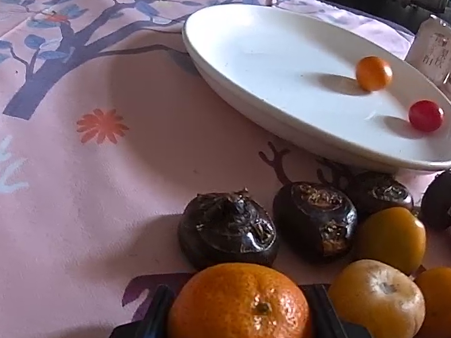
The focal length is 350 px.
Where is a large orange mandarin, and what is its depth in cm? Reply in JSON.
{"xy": [240, 333], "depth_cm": 9.0}
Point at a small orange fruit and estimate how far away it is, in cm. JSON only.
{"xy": [374, 73], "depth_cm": 29.1}
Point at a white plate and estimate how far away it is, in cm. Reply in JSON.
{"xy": [279, 72], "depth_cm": 28.8}
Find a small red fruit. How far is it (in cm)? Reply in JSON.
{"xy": [426, 116], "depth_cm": 26.2}
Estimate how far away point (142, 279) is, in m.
0.14
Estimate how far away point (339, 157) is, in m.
0.20
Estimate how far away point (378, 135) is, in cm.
25.9
